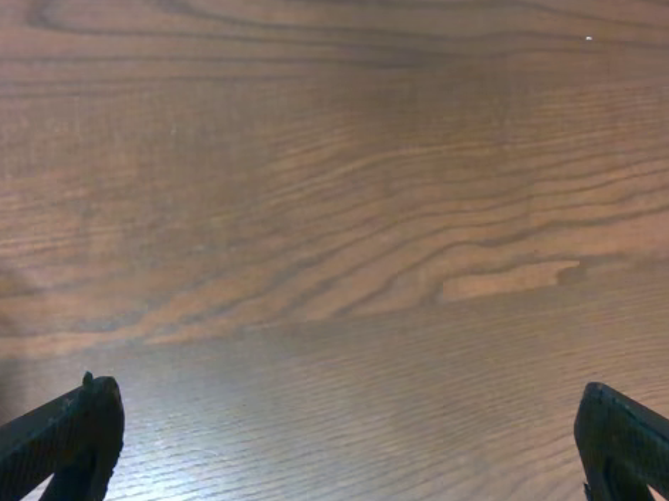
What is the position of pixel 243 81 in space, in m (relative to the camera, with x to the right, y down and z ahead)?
(-0.070, -0.132, 0.360)

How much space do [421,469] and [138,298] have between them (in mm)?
242

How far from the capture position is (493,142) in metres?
0.368

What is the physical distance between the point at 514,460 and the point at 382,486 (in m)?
0.102

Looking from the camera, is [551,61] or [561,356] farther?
[551,61]

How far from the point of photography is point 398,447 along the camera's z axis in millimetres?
339

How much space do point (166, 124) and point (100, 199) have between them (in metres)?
0.075

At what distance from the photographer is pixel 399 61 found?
37.0cm

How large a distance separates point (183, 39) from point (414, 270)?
0.253m

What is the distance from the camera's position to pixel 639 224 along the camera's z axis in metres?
0.370

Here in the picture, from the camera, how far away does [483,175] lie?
36.5cm

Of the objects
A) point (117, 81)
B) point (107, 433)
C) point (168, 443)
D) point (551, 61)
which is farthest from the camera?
point (551, 61)

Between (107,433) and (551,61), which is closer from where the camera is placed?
(107,433)

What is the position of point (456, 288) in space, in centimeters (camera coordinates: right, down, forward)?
(9.5, 3.0, 35.4)

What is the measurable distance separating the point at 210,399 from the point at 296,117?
22.1cm

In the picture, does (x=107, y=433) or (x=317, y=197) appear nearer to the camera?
(x=107, y=433)

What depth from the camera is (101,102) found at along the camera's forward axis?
0.351 metres

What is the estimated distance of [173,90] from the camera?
35.5cm

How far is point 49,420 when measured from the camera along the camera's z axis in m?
0.075

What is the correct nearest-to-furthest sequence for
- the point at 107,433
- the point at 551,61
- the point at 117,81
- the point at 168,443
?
the point at 107,433 < the point at 168,443 < the point at 117,81 < the point at 551,61

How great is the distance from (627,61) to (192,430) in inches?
18.13

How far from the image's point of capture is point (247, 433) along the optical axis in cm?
33.3

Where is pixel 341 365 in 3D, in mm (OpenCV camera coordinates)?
(6, 85, 342)
